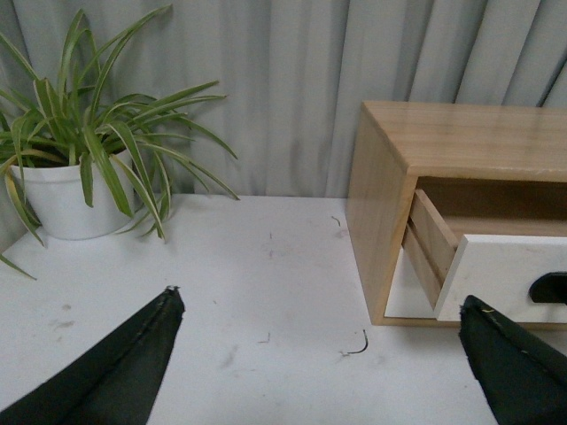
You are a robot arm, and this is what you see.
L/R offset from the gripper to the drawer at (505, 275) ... 6.0 inches to the right
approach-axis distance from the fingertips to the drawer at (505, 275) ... 4.8 inches
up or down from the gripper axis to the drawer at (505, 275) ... down
